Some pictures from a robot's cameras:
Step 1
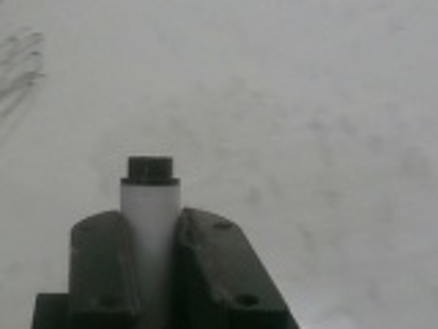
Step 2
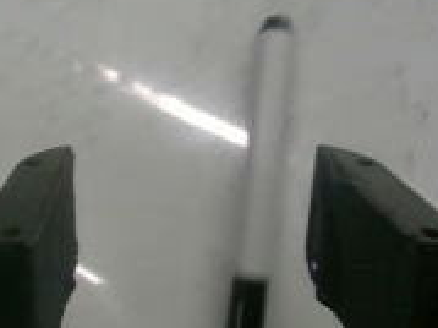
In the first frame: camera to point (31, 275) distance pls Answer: ~10.1in
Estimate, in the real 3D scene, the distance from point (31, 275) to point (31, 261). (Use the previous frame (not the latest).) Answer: ~0.3in
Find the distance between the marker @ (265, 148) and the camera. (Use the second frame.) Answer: ~6.4in
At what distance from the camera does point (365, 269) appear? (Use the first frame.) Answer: ~8.5in
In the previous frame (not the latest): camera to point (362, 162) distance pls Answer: ~9.3in
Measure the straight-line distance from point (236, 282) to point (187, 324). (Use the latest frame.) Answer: ~0.8in
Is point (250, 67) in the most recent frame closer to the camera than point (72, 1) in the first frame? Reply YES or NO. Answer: YES
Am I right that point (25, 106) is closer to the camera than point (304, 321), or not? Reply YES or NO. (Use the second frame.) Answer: NO
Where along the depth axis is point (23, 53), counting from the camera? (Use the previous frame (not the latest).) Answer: ~12.9in
